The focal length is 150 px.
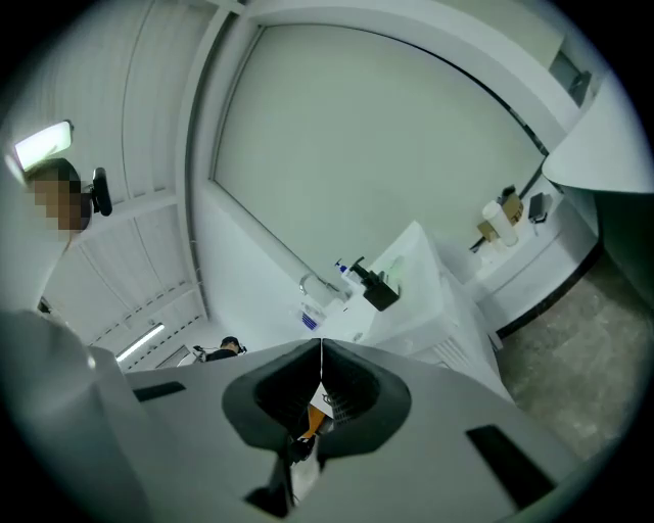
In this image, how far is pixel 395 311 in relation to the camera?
1.026ft

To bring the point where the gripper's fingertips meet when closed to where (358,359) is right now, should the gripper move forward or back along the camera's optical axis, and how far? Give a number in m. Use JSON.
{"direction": "back", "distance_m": 0.031}

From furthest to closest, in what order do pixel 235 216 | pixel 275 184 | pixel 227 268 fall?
pixel 227 268 → pixel 235 216 → pixel 275 184

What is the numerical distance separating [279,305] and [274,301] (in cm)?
5.9

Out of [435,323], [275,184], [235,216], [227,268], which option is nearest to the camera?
[435,323]

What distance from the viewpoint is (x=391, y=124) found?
568 millimetres

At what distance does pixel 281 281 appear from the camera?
1126 millimetres

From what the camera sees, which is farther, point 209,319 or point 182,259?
point 209,319

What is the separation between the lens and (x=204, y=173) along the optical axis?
1.219 meters

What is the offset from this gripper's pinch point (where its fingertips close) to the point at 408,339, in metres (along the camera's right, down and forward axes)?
(0.128, 0.060, 0.088)

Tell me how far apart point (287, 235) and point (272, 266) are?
26.1 cm

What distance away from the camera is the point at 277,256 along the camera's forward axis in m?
1.121

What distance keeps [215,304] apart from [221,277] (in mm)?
1121

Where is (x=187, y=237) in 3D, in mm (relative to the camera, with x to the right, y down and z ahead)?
(-1828, -324, 1653)

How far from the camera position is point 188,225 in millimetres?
1613

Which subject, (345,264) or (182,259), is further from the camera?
(182,259)

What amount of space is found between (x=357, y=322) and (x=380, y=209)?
1.919 ft

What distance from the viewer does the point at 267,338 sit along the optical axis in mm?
1778

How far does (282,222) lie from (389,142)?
867mm

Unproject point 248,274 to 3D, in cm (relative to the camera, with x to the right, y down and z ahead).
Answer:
(-69.2, 11.4, 132.7)

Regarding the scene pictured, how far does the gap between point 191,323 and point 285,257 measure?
3.627m

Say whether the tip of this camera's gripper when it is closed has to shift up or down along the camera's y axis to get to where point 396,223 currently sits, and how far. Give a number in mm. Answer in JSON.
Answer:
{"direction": "up", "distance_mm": 261}

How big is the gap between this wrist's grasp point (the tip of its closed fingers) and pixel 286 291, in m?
1.094

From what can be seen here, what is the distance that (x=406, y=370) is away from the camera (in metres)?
0.062

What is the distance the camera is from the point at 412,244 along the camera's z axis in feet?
1.751

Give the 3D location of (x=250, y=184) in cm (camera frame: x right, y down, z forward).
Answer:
(-60.0, -63.0, 111.3)
